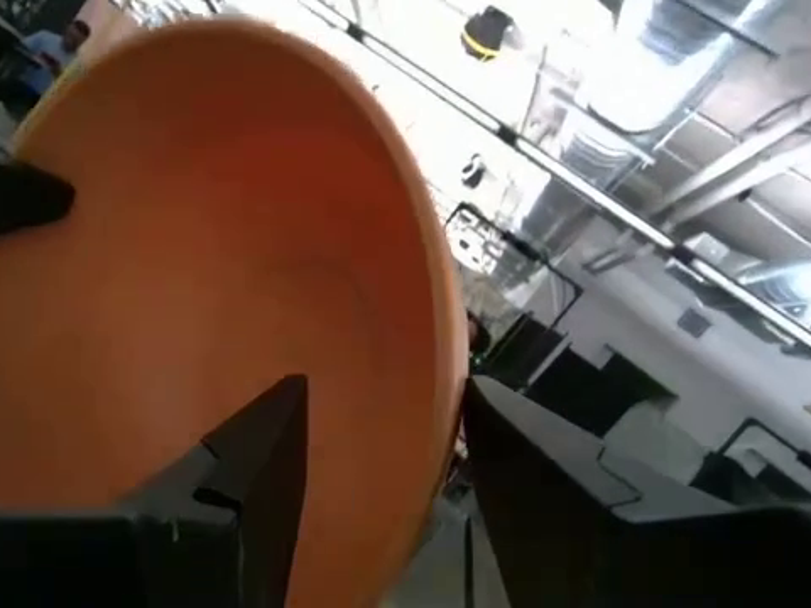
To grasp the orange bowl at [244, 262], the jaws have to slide left.
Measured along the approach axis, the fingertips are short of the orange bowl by 0.073 metres.
